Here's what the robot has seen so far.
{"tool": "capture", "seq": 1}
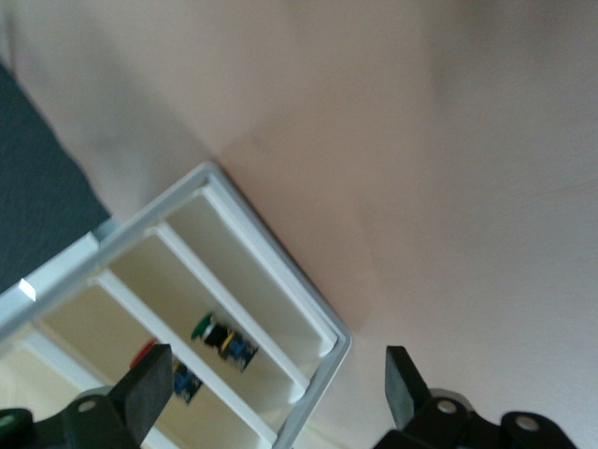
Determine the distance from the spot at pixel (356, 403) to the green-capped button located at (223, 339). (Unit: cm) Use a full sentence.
The 3D distance between the spot at pixel (356, 403) and the green-capped button located at (223, 339) comes to 29.6 cm.
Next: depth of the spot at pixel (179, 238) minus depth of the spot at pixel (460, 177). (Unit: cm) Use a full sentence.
The offset in depth of the spot at pixel (179, 238) relative to the spot at pixel (460, 177) is 13.0 cm.
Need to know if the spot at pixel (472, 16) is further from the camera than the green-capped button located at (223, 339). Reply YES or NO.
NO
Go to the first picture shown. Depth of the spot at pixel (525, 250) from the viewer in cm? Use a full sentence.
The photo places the spot at pixel (525, 250) at a depth of 24.0 cm.
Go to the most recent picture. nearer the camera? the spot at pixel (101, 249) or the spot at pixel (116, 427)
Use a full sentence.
When the spot at pixel (101, 249) and the spot at pixel (116, 427) are compared by distance to the camera, the closer is the spot at pixel (116, 427).
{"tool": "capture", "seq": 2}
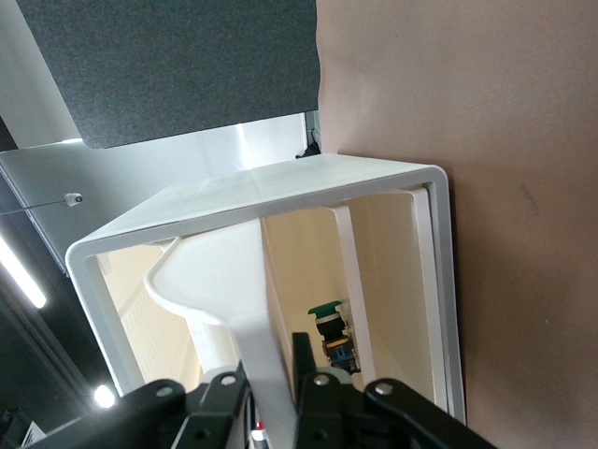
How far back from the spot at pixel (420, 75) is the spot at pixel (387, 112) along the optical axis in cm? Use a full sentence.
The additional distance from the camera to the spot at pixel (387, 112), beyond the spot at pixel (420, 75), is 8.3 cm.
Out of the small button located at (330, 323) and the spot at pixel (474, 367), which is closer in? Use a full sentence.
Of the spot at pixel (474, 367) and the small button located at (330, 323), the one nearer the lens is the spot at pixel (474, 367).
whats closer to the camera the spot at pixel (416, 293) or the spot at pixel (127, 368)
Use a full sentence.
Looking at the spot at pixel (416, 293) and the spot at pixel (127, 368), what sits nearer the lens is the spot at pixel (127, 368).
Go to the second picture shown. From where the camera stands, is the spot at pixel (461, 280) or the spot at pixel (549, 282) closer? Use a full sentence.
Between the spot at pixel (549, 282) and the spot at pixel (461, 280), the nearer to the camera turns out to be the spot at pixel (549, 282).
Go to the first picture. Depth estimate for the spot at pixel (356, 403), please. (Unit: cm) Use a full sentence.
The distance from the camera to the spot at pixel (356, 403) is 60.4 cm.
